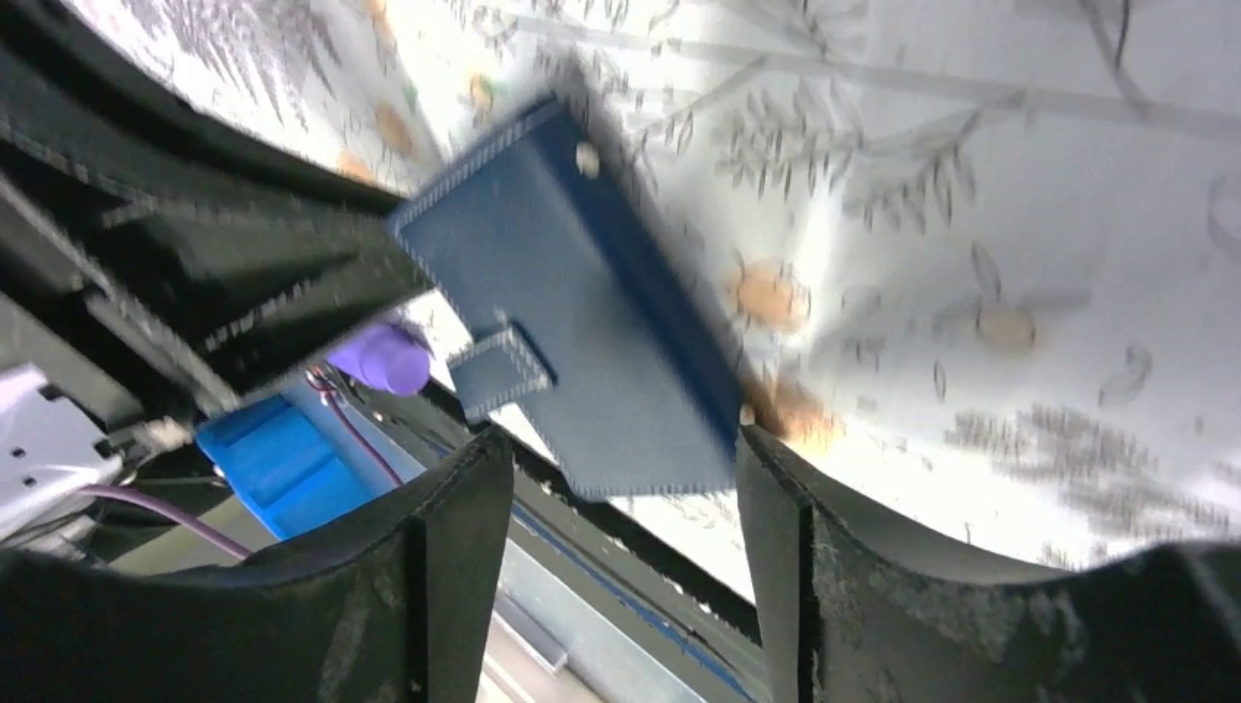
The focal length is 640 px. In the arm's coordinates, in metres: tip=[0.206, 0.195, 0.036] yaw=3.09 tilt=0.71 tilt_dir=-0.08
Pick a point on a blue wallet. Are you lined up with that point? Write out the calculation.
Blue wallet: pixel (596, 352)
Where the gripper would land if lowered vertically: (664, 396)
Gap right in the picture ≈ -0.020 m
Gap up in the picture ≈ 0.005 m
Picture right, in the arm's axes = (cos(yaw), sin(yaw)) = (cos(3.09), sin(3.09)) = (-0.999, 0.052)
Picture up, in the arm's axes = (-sin(yaw), cos(yaw)) = (-0.052, -0.999)
Move = gap right · picture right + gap up · picture up = -0.020 · (-0.999, 0.052) + 0.005 · (-0.052, -0.999) = (0.020, -0.006) m
Goal = tip + move = (0.206, 0.195) + (0.020, -0.006) = (0.226, 0.189) m
Distance to move = √(0.020² + (-0.006)²) = 0.021 m
Lined up (within 0.02 m)? 0.021 ≥ 0.02, so no
